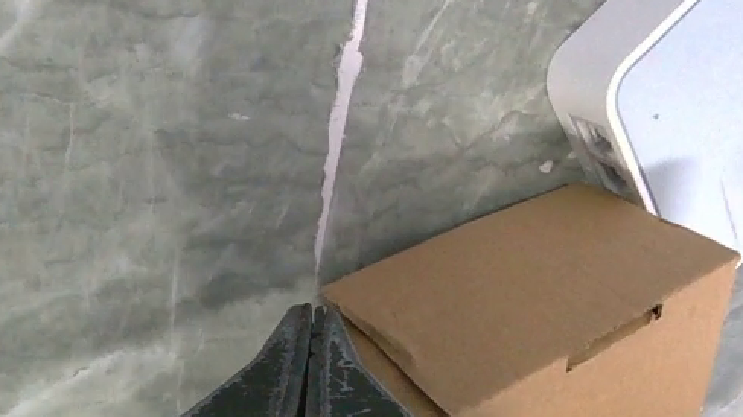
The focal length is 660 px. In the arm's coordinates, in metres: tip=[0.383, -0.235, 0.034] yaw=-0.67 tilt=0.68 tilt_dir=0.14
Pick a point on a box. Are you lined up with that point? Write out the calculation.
Box: at (536, 326)
Spot straight below the gripper: (282, 285)
Error right in the picture ≈ 0.038 m
Error up in the picture ≈ 0.003 m
Picture right, in the arm's axes = (cos(yaw), sin(yaw)) = (cos(-0.67), sin(-0.67)) = (0.784, -0.621)
Picture up, in the arm's axes = (-sin(yaw), cos(yaw)) = (0.621, 0.784)
Move = error right × picture right + error up × picture up = 0.038 × (0.784, -0.621) + 0.003 × (0.621, 0.784) = (0.032, -0.021) m
New position = tip + move = (0.383, -0.235) + (0.032, -0.021) = (0.415, -0.256) m
Length of the move = √(0.032² + (-0.021)²) = 0.038 m
Lined up (within 0.02 m)? 0.038 ≥ 0.02, so no
